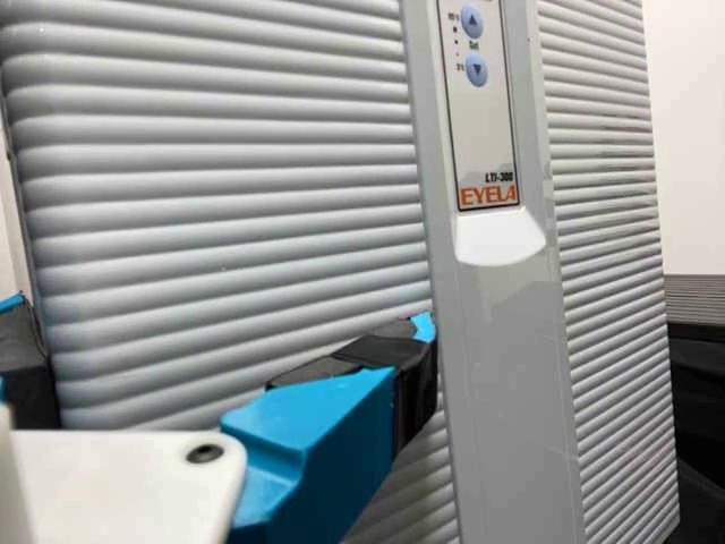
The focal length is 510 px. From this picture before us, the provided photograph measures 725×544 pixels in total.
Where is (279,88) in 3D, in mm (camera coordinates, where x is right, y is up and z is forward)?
(-25, 56, 158)

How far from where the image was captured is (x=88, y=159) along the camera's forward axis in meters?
0.129

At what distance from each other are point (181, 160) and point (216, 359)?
2.24 inches

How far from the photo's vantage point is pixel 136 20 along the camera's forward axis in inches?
5.31

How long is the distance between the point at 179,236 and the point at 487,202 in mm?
129

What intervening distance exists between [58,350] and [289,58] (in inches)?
4.19

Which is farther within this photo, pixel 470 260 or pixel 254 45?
pixel 470 260

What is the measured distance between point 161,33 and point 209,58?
0.013 m

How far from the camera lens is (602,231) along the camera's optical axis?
0.868 ft

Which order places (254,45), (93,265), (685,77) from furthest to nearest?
1. (685,77)
2. (254,45)
3. (93,265)

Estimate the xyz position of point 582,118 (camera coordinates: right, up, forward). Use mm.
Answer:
(112, 75, 255)

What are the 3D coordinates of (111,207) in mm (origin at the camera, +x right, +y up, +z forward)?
(-64, 16, 131)

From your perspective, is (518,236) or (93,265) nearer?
(93,265)

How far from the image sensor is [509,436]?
216mm

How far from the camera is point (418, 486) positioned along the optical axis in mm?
188

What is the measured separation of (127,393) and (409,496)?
0.107m

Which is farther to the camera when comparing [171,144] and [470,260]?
[470,260]

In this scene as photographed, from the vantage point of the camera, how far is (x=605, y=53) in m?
0.269

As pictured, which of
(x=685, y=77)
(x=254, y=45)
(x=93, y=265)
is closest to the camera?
(x=93, y=265)

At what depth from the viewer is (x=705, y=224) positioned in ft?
2.144

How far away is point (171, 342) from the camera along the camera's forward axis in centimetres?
14.0

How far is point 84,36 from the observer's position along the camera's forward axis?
128 millimetres

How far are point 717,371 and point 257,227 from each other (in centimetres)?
70.7
